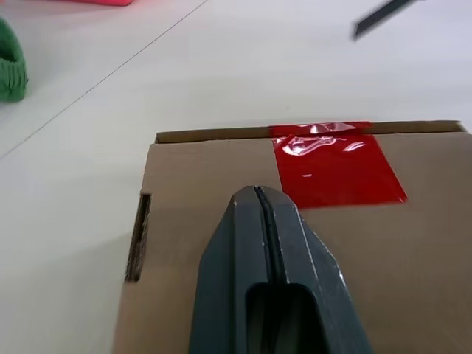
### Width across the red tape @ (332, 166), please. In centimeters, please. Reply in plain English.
For the red tape @ (332, 166), the width is 4.4 centimeters.

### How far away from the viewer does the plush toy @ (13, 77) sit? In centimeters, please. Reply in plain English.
Looking through the camera, the plush toy @ (13, 77) is about 25.1 centimeters away.

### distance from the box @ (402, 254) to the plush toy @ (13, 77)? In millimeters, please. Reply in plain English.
The direct distance between the box @ (402, 254) and the plush toy @ (13, 77) works out to 315 millimeters.

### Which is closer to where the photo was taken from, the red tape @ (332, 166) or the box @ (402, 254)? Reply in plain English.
Depth-wise, of the red tape @ (332, 166) and the box @ (402, 254), the nearer is the box.

